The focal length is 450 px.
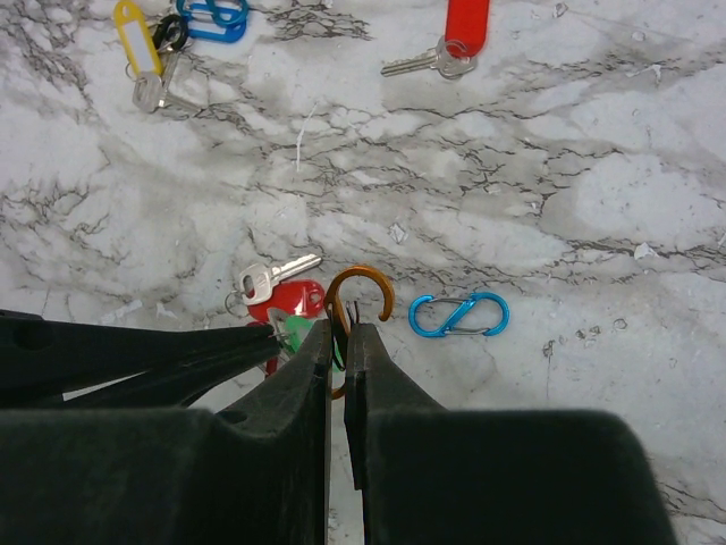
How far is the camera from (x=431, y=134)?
247 millimetres

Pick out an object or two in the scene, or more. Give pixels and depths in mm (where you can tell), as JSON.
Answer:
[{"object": "orange S-shaped clip", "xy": [387, 294]}, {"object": "blue S-clip", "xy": [459, 313], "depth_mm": 232}, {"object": "red-tagged key", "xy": [284, 300]}]

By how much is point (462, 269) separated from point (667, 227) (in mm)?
100

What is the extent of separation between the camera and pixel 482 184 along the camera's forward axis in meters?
0.238

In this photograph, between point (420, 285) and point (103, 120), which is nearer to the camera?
point (420, 285)

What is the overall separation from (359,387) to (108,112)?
30.9 cm

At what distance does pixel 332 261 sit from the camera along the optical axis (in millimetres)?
257

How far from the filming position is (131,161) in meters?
0.298

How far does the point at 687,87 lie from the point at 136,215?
32.3 cm

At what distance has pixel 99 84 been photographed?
1.012ft

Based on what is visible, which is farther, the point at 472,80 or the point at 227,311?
the point at 227,311

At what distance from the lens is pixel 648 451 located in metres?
0.212

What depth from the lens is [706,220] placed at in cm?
21.1

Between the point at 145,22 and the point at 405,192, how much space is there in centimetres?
20.2

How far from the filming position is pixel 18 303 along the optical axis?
316 mm

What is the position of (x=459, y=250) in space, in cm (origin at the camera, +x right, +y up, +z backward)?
(5.1, 1.3, -24.0)

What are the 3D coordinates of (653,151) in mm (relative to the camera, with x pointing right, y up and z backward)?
(143, 61, -218)

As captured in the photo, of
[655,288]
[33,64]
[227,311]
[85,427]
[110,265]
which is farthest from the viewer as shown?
[33,64]
